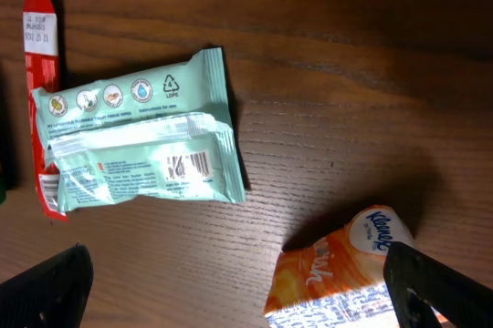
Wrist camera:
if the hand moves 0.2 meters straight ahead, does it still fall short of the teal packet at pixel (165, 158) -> no
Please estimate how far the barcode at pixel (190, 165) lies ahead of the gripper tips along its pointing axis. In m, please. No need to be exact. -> 0.08 meters in the pointing direction.
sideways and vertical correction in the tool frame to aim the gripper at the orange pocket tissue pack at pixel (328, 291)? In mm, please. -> Shift 40 millimeters right and 30 millimeters down.
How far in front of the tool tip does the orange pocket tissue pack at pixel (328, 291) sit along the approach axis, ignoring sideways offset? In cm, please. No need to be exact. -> It's 2 centimeters.
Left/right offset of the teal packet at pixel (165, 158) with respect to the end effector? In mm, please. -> About 39 millimeters left.
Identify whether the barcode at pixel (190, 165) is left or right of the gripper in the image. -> That's left.
